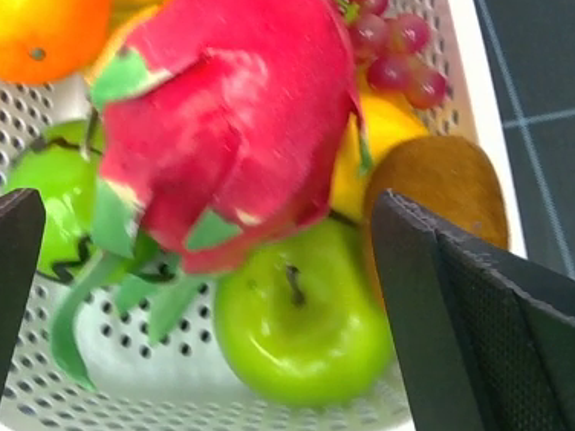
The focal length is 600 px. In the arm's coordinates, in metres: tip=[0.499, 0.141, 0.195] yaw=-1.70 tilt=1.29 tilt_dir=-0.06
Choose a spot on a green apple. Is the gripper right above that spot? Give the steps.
Green apple: at (302, 329)
Spot straight below the gripper: (262, 279)
Error right in the picture ~ 0.015 m
Error up in the picture ~ -0.019 m
Picture right, in the arm's axes = (cos(yaw), sin(yaw)) = (cos(-1.70), sin(-1.70)) = (-0.129, -0.992)
Picture up, in the arm's axes = (-sin(yaw), cos(yaw)) = (0.992, -0.129)
Move = error right * picture right + error up * picture up = 0.015 * (-0.129, -0.992) + (-0.019) * (0.992, -0.129) = (-0.021, -0.012) m
Target = tip + move = (0.499, 0.141) + (-0.021, -0.012) = (0.478, 0.129) m
Length of the move = sqrt((-0.021)**2 + (-0.012)**2) = 0.024 m
Lined up (within 0.02 m)? 0.024 >= 0.02, so no
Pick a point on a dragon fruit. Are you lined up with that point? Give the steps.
Dragon fruit: at (224, 100)
Spot straight below the gripper: (262, 279)
Error right in the picture ~ 0.001 m
Error up in the picture ~ 0.041 m
Picture right, in the arm's axes = (cos(yaw), sin(yaw)) = (cos(-1.70), sin(-1.70)) = (-0.129, -0.992)
Picture up, in the arm's axes = (-sin(yaw), cos(yaw)) = (0.992, -0.129)
Move = error right * picture right + error up * picture up = 0.001 * (-0.129, -0.992) + 0.041 * (0.992, -0.129) = (0.041, -0.006) m
Target = tip + move = (0.499, 0.141) + (0.041, -0.006) = (0.540, 0.135) m
Length of the move = sqrt(0.041**2 + (-0.006)**2) = 0.041 m
Lined up (within 0.02 m)? 0.041 >= 0.02, so no
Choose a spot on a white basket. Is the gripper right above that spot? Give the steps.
White basket: at (173, 425)
Spot straight below the gripper: (262, 279)
Error right in the picture ~ -0.042 m
Error up in the picture ~ -0.055 m
Picture right, in the arm's axes = (cos(yaw), sin(yaw)) = (cos(-1.70), sin(-1.70)) = (-0.129, -0.992)
Picture up, in the arm's axes = (-sin(yaw), cos(yaw)) = (0.992, -0.129)
Move = error right * picture right + error up * picture up = -0.042 * (-0.129, -0.992) + (-0.055) * (0.992, -0.129) = (-0.049, 0.049) m
Target = tip + move = (0.499, 0.141) + (-0.049, 0.049) = (0.450, 0.190) m
Length of the move = sqrt((-0.049)**2 + 0.049**2) = 0.069 m
Lined up (within 0.02 m)? 0.069 >= 0.02, so no
